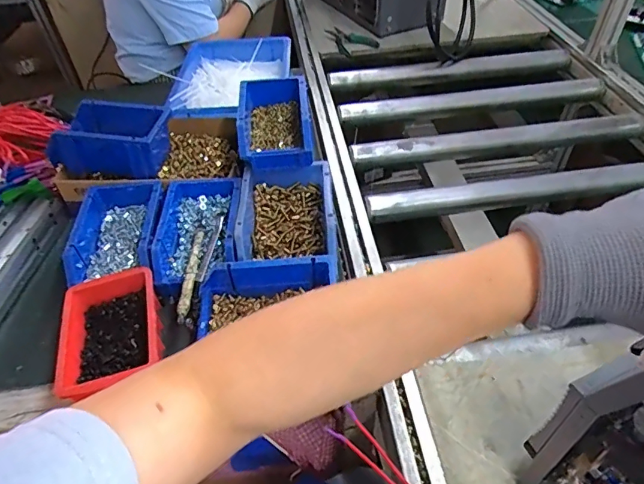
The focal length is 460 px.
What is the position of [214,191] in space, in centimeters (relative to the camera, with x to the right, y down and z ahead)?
(-15.3, -7.2, 65.7)

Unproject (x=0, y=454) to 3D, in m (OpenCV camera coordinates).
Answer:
(-0.136, 0.090, 0.194)

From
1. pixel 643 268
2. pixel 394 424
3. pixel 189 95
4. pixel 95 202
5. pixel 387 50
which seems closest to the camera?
pixel 643 268

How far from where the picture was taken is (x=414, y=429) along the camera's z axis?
493mm

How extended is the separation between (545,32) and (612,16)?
0.223 metres

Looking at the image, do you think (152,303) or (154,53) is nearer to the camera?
(152,303)

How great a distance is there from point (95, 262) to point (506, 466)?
53.5 cm

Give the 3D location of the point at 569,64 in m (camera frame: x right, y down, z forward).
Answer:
(0.604, -0.433, 1.123)

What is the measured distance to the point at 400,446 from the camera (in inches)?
18.83

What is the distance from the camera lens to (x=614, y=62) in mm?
1013

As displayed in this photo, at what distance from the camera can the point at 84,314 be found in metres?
0.548

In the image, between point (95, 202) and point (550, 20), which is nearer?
point (95, 202)

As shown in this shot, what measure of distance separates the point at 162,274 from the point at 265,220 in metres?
0.155

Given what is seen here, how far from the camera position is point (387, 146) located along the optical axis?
87.5cm

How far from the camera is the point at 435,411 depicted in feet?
1.644

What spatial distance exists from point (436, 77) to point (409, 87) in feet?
0.221

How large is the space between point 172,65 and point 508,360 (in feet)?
3.543

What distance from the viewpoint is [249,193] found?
24.95 inches

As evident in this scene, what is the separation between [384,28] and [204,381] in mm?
1097

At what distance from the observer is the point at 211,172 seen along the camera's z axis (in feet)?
2.327

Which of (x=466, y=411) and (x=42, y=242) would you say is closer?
(x=466, y=411)

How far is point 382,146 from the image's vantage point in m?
0.874

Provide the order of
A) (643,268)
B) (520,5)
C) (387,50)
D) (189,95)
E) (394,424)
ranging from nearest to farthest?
(643,268) → (394,424) → (189,95) → (387,50) → (520,5)
